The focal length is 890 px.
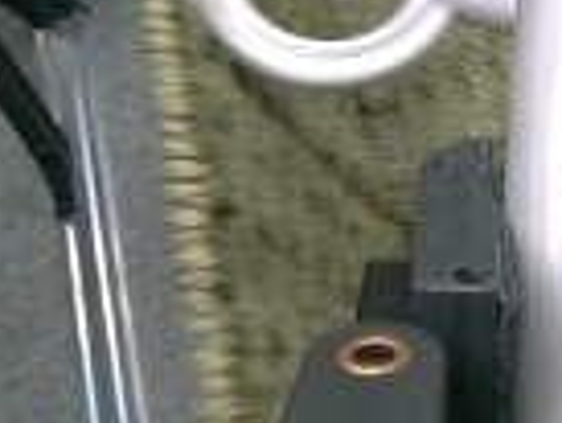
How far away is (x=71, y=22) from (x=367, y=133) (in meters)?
1.11

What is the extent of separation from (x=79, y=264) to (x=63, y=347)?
98 mm

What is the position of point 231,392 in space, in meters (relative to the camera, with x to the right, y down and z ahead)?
(-0.007, 0.028, 0.143)

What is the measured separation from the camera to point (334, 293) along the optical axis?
0.20m

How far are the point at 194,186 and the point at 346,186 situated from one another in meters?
0.08

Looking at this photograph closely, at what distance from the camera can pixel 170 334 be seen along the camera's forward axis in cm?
104.3

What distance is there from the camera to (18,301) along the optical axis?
1.18m

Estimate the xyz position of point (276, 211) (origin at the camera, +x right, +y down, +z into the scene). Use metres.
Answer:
(0.000, 0.000, 0.186)

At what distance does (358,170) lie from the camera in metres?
0.25

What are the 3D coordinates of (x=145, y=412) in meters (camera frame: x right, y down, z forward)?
(-0.140, 0.216, 1.020)

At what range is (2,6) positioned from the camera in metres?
1.33

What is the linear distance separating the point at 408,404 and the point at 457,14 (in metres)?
0.14

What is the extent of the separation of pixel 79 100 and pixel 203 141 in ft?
3.65

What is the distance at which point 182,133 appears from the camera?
6.53 inches

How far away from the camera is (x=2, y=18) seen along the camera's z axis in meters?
1.35

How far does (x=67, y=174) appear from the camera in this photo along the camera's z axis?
119.4 cm

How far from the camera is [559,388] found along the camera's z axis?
8.3cm

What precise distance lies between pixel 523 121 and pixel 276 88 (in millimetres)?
136
